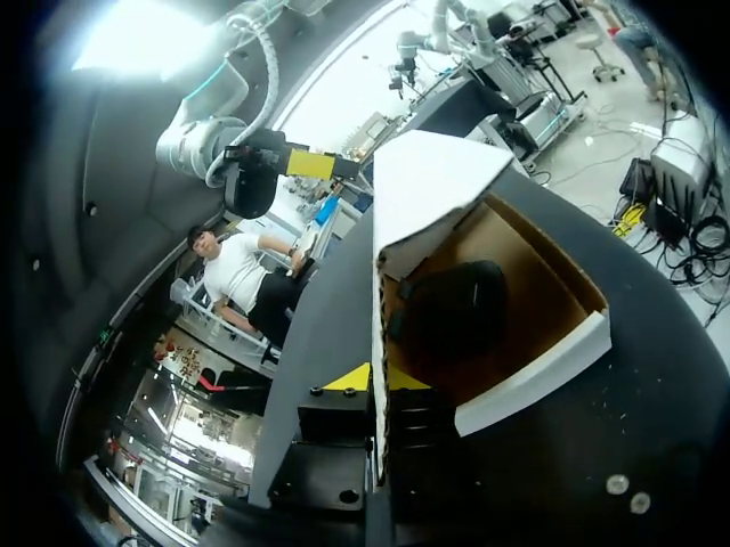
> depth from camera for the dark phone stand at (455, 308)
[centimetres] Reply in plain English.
Measured from the camera, the dark phone stand at (455, 308) is 17.6 centimetres away.
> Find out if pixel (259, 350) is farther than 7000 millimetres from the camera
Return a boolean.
False
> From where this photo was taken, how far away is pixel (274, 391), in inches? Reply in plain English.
Pixel (274, 391) has a depth from the camera of 21.3 inches.
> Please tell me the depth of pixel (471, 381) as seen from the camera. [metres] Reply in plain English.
Seen from the camera, pixel (471, 381) lies at a depth of 0.148 metres.
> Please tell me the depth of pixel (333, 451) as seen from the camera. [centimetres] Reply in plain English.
Seen from the camera, pixel (333, 451) lies at a depth of 6.0 centimetres.
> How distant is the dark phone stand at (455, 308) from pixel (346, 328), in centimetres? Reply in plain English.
The 3D distance between pixel (346, 328) and the dark phone stand at (455, 308) comes to 24.1 centimetres.
